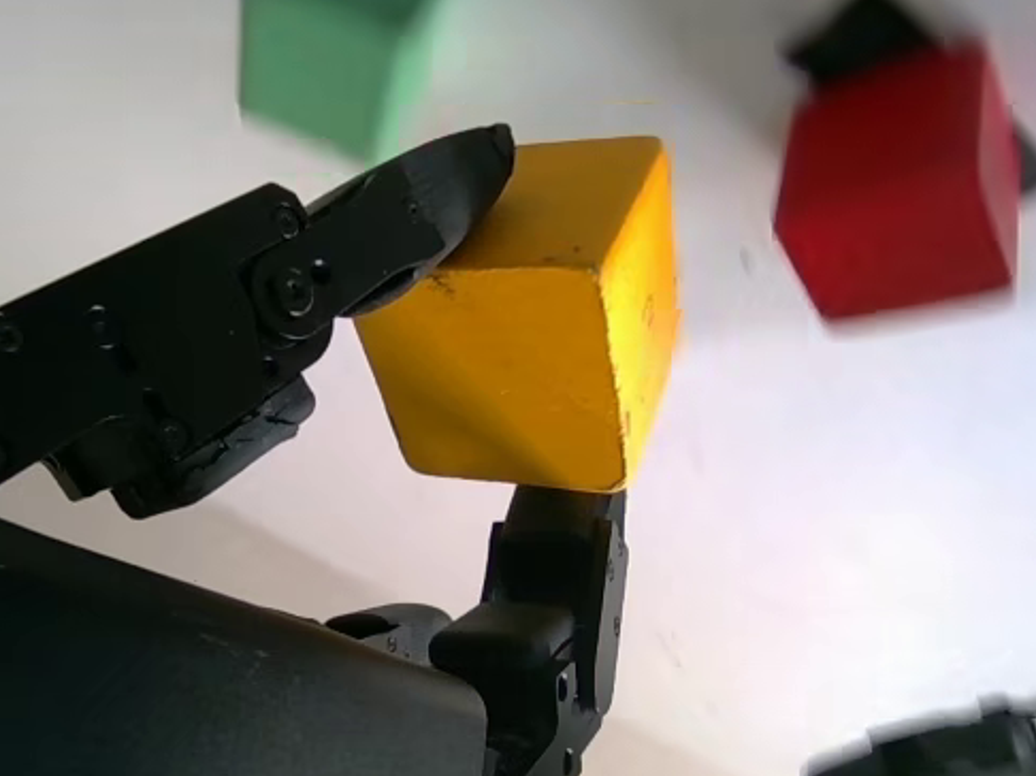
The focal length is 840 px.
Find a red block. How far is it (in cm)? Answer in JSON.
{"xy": [904, 175], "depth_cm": 19.5}
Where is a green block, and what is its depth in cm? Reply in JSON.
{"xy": [346, 54], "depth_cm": 21.8}
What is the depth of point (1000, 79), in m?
0.215
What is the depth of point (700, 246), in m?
0.293
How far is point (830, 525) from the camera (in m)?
0.413
